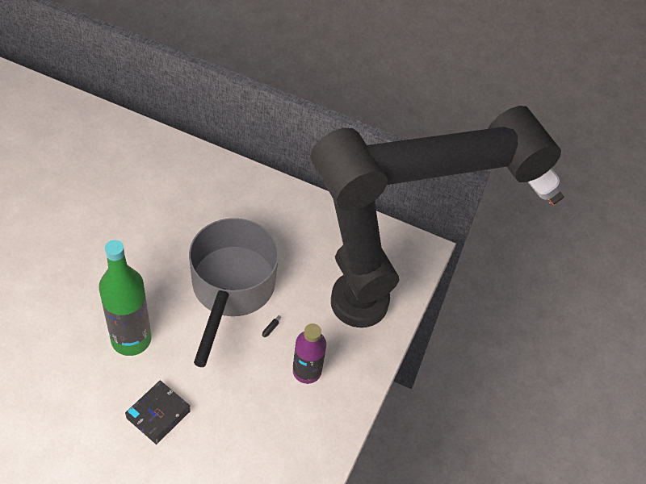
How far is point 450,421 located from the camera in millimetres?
2592

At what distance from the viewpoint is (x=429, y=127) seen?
3.24 metres

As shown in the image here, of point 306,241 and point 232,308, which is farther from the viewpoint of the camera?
point 306,241

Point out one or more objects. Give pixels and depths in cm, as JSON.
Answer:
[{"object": "box", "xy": [157, 412], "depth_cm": 160.7}, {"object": "plug", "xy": [271, 327], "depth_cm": 174.2}]

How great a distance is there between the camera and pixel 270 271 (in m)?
1.82

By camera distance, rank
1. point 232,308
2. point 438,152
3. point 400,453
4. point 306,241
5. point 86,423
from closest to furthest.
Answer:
1. point 438,152
2. point 86,423
3. point 232,308
4. point 306,241
5. point 400,453

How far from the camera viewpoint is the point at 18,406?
1.62 m

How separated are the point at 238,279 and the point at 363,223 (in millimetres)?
405

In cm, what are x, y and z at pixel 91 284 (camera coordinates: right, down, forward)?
(-45.2, 8.3, 177.9)

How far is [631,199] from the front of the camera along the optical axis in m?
3.12

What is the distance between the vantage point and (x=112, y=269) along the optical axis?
1.50m

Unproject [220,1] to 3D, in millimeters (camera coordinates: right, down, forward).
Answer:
(-400, -937, 3539)

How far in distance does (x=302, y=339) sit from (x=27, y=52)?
3.636 ft

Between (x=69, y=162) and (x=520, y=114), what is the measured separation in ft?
3.20

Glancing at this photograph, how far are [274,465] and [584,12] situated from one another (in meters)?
2.71

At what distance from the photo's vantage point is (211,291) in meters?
1.70

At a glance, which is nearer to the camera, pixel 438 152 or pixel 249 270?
pixel 438 152

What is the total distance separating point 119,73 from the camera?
211.2cm
